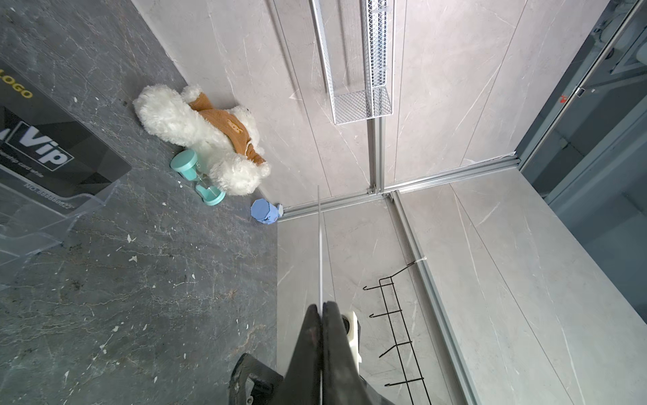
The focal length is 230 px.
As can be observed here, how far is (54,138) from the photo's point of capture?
0.498 ft

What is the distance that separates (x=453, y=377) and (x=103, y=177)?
0.77m

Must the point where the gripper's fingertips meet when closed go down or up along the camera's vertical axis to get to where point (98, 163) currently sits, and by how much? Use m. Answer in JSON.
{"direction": "up", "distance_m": 0.071}

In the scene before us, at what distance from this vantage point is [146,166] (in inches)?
13.12

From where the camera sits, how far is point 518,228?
737 millimetres

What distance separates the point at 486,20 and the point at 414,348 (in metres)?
0.77

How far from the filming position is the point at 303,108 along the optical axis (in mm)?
599

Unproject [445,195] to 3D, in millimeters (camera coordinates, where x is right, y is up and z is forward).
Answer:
(462, -14, 853)

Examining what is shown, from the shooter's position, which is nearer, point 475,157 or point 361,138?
point 361,138

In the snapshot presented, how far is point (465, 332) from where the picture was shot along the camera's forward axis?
24.28 inches

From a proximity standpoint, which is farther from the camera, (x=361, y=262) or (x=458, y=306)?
(x=361, y=262)

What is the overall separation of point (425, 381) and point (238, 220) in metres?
0.61

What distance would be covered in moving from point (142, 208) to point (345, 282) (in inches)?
24.15

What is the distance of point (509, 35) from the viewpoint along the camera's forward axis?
20.73 inches

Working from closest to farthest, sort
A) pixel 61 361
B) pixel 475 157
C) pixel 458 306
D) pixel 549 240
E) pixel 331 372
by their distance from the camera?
pixel 331 372
pixel 61 361
pixel 458 306
pixel 549 240
pixel 475 157

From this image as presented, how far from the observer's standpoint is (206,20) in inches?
16.90

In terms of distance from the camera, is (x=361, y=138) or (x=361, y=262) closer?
(x=361, y=138)

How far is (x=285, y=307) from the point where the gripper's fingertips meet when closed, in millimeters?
739

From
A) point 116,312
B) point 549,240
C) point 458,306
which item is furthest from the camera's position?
point 549,240

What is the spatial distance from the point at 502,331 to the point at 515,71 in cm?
64.6

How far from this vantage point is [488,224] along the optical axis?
0.76m

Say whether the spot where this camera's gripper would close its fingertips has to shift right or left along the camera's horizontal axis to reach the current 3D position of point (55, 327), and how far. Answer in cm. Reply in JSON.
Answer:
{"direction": "left", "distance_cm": 23.9}

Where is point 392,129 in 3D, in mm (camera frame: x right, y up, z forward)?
(211, 179, 689)

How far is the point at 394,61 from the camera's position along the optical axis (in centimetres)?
53.4

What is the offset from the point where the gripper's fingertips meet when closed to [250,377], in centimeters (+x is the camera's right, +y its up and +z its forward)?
(-5.2, -7.5, 7.0)

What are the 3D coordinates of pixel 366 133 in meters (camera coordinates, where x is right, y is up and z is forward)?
(0.132, 0.166, 0.692)

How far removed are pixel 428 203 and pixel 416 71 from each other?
0.46m
